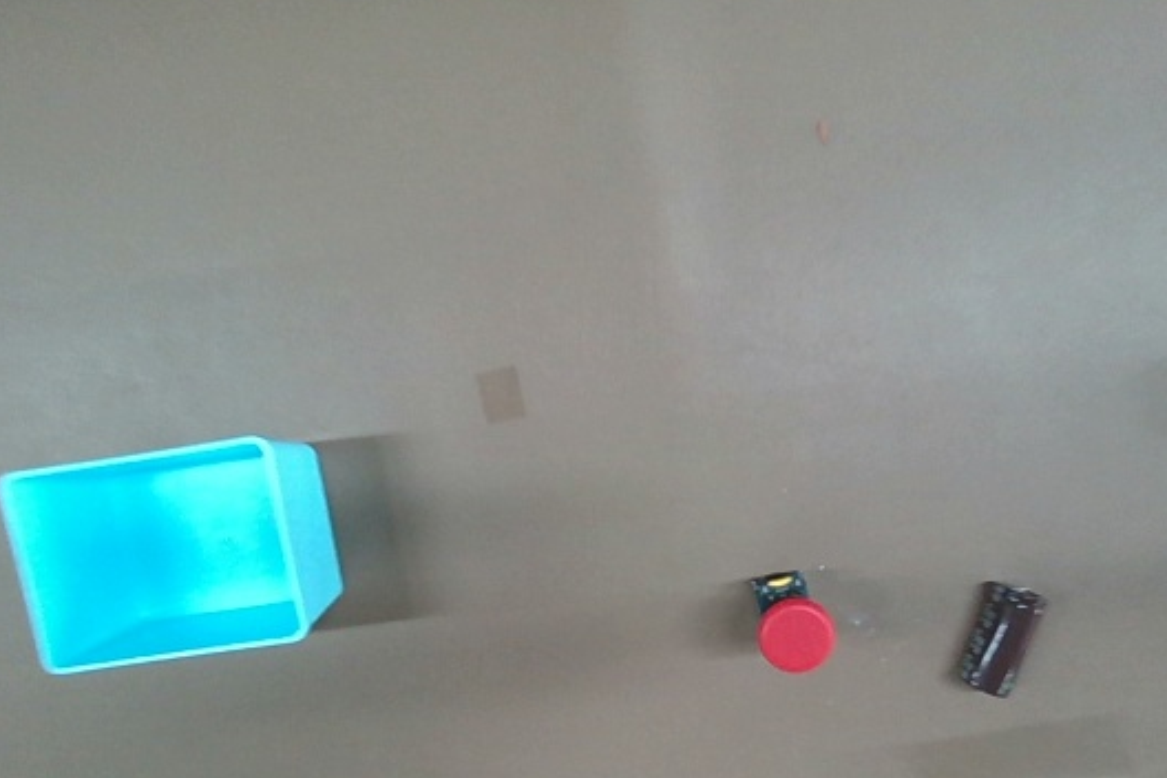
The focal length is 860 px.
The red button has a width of 38mm.
